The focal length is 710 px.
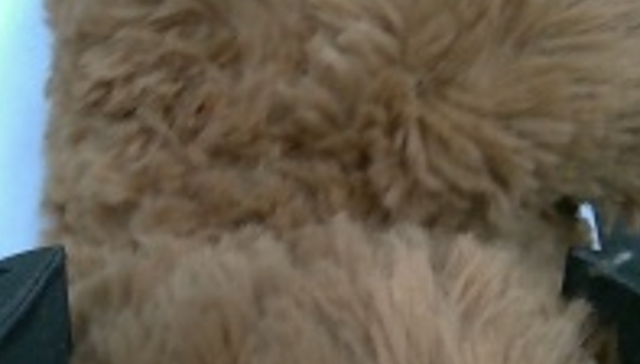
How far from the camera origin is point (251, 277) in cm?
9.6

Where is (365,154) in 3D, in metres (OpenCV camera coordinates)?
(0.007, -0.004, 0.114)

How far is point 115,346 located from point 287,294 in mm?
24

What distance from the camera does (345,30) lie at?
11.8cm

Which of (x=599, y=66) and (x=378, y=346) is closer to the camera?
(x=378, y=346)

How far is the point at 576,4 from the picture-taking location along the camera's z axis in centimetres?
11.8

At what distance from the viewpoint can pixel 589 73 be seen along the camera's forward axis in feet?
0.364

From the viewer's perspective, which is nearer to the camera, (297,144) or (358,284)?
(358,284)

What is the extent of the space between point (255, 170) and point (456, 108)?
33 millimetres

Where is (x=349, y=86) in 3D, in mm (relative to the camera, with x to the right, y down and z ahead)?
(4, -15, 115)

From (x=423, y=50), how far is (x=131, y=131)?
5.1 cm

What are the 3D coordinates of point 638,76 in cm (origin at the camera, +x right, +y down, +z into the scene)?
(4.6, -1.5, 10.9)

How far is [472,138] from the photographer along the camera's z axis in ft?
0.360

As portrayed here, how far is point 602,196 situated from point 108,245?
7.8 cm

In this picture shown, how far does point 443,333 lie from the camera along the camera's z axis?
0.300 feet

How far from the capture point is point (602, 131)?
4.23 inches

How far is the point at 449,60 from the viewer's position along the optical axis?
4.58 inches

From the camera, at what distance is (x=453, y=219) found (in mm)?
110

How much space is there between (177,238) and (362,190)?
0.030 meters

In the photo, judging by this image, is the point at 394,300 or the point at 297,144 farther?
the point at 297,144

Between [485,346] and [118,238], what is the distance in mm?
60
